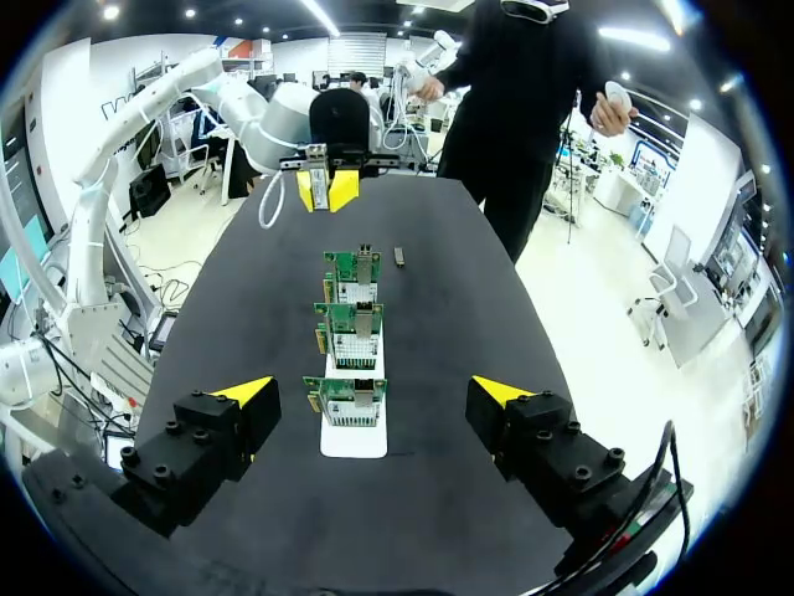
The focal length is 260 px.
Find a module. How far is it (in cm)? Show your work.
Location: (351, 284)
Opposite edges: (328, 274), (379, 274)
Size in pixels = 379 - 328 = 51 px
Real size: about 6.0 cm
Distance = focal length * real size / size in pixels = 260 * 6.0 / 51 = 30.6 cm
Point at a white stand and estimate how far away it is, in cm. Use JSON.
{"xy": [340, 441], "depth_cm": 27.6}
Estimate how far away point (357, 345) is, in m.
0.285
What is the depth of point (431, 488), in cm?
23.9
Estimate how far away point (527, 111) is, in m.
0.566
